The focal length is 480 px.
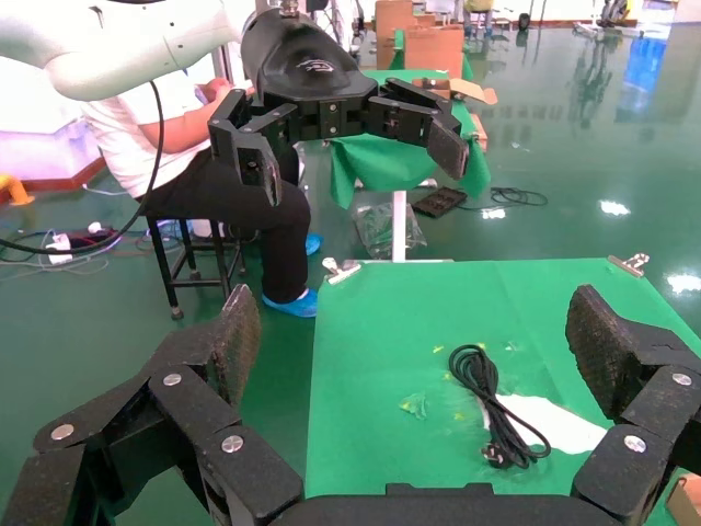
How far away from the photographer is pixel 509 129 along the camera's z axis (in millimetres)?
3391

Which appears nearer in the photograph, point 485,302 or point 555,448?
point 555,448

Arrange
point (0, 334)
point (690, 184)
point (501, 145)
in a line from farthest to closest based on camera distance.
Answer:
1. point (501, 145)
2. point (690, 184)
3. point (0, 334)

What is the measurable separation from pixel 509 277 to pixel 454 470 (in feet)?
1.374

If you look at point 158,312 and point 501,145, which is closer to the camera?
point 158,312

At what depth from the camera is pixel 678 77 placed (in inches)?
161.17

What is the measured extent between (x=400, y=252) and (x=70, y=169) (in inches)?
87.03

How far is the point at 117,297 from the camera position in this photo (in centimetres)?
208.4

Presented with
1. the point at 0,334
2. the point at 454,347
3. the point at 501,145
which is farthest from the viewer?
the point at 501,145

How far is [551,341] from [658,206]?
7.080 ft

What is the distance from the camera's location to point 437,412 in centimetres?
61.8

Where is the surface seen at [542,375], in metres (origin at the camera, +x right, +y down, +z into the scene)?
(0.274, 0.160, 0.660)

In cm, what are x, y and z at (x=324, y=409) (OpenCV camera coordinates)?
(-3.3, 19.4, 63.3)

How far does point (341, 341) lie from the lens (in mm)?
741

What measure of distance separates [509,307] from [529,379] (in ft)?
0.534

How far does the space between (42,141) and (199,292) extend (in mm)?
1588

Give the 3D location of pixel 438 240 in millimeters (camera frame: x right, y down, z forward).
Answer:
(423, -107, 2258)

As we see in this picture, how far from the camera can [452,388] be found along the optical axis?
649mm

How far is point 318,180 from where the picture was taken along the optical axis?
115.03 inches

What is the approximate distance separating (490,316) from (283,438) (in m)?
0.925

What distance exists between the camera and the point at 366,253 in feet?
7.333

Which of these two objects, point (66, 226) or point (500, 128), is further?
point (500, 128)

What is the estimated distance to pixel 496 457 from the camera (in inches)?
21.49
